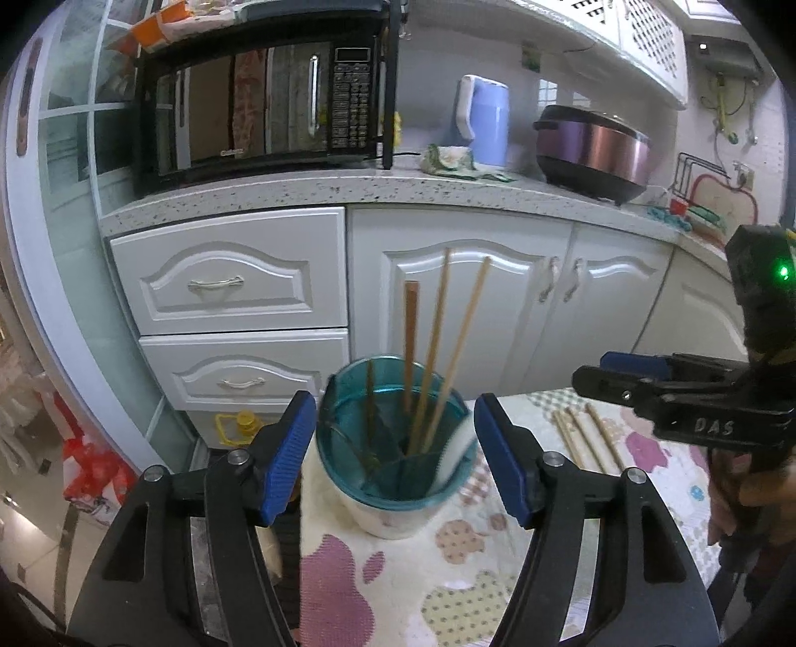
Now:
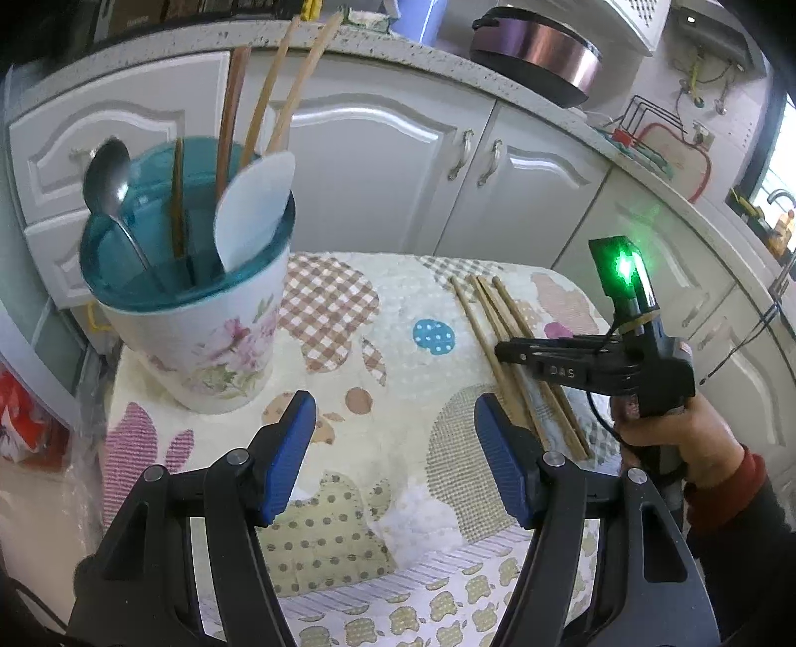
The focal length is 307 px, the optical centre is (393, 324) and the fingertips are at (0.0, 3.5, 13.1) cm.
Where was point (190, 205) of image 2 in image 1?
[379, 402]
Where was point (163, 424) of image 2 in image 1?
[358, 549]
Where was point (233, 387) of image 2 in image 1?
[414, 521]
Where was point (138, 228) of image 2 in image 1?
[342, 422]
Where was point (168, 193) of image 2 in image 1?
[363, 397]
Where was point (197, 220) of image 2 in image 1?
[385, 411]
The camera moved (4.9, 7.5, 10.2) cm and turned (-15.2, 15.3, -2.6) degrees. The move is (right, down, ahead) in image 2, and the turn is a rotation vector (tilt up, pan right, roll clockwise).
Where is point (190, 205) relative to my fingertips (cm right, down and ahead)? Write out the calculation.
Same point in image 1: (379, 402)
Lens distortion: too large to triangulate
Depth by eye ≈ 15.4 cm
Right of the camera ≈ -13.1 cm
Down from the camera ≈ -7.6 cm
From the fingertips = (right, down, depth) - fingertips = (-13.1, -7.6, 15.4) - (0.0, 3.5, 13.1) = (-13.1, -11.1, 2.3) cm
Would the fingertips close on that exact spot? no
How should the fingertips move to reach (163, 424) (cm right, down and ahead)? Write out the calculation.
Same point in image 1: (358, 549)
Lens distortion: too large to triangulate
Depth by eye ≈ 15.7 cm
Right of the camera ≈ -15.7 cm
Down from the camera ≈ 6.8 cm
From the fingertips = (right, down, depth) - fingertips = (-15.7, 6.8, 15.7) - (0.0, 3.5, 13.1) = (-15.7, 3.3, 2.6) cm
Would the fingertips close on that exact spot? no
